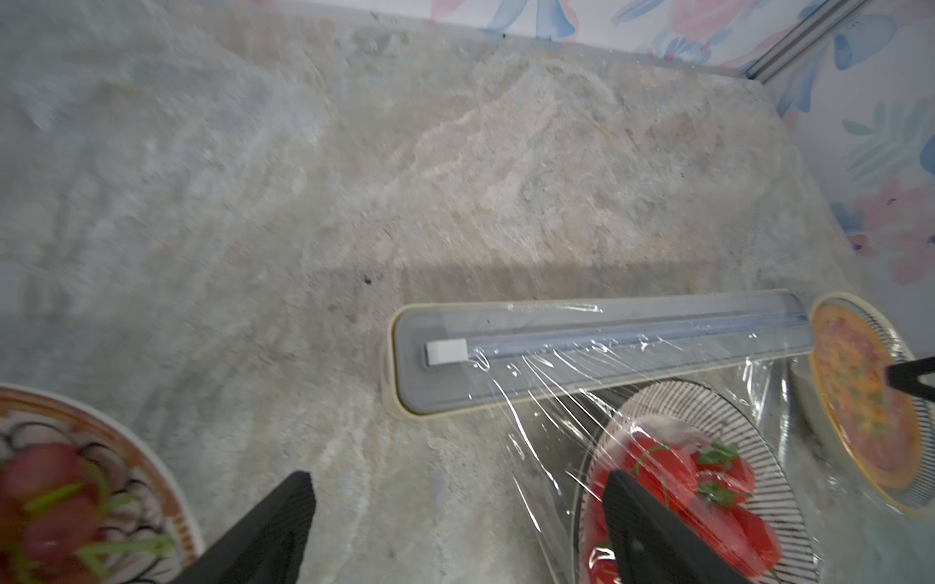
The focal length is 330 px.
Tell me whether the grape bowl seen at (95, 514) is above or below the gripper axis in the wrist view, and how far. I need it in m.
down 0.039 metres
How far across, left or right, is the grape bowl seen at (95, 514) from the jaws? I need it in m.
left 0.141 metres
